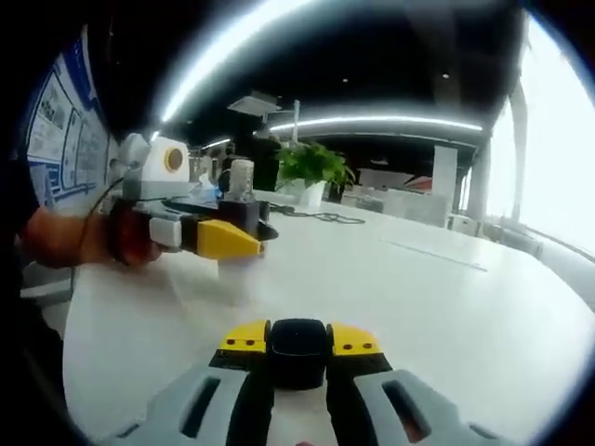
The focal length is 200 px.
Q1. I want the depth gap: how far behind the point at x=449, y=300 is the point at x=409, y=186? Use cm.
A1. 491.2

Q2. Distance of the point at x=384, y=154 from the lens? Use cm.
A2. 540.9

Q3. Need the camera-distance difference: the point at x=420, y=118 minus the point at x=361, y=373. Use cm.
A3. 300.1

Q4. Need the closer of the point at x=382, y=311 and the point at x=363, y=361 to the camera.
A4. point at x=363, y=361

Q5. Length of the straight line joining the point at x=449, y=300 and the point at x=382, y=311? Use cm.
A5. 11.2

